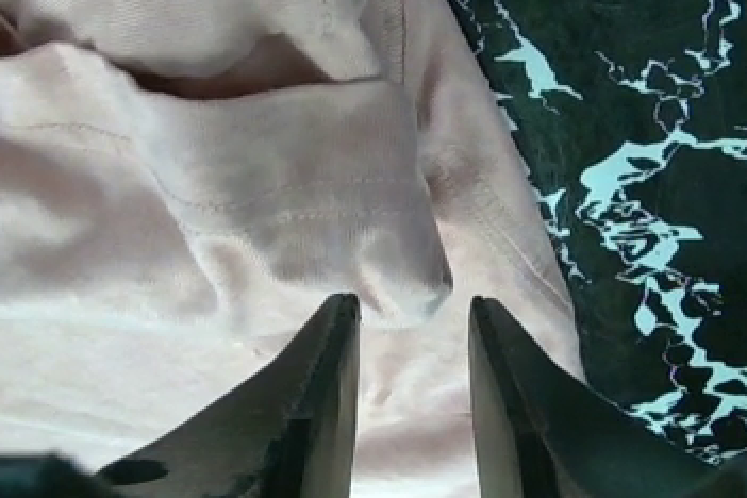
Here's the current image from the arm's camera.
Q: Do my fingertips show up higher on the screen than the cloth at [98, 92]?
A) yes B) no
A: B) no
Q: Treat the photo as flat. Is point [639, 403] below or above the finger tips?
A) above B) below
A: B) below
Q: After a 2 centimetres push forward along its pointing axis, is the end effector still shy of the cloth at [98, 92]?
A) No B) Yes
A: B) Yes
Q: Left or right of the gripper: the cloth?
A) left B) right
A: A) left
